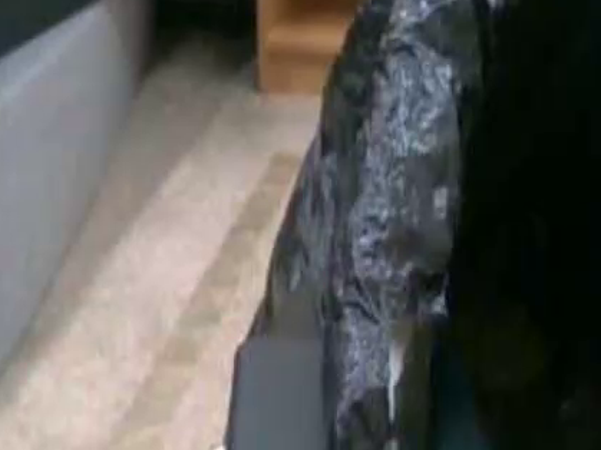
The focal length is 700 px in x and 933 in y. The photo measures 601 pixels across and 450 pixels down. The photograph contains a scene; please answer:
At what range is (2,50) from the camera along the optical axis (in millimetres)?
636

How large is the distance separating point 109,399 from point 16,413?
77 mm

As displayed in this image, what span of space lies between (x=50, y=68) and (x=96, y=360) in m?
0.225

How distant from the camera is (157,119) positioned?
1080 mm

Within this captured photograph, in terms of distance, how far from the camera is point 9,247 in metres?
0.618

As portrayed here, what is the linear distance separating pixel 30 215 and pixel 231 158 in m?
0.359

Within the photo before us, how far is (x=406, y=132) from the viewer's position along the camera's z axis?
0.107 meters

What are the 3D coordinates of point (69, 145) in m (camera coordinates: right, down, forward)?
(-0.246, -0.063, 0.747)

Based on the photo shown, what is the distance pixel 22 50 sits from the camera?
2.184ft

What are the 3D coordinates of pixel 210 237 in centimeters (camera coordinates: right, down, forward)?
(-10.4, 1.1, 80.3)

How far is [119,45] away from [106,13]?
0.281 ft

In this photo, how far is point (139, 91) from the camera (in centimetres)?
118.1

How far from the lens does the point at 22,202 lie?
640 mm

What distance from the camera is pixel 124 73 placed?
3.272 feet

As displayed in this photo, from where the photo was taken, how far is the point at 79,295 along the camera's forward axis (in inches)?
28.03

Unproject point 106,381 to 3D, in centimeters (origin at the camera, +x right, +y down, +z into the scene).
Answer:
(-17.1, 10.3, 60.6)

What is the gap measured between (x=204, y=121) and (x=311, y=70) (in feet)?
0.633

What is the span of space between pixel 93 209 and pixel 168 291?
0.624 feet
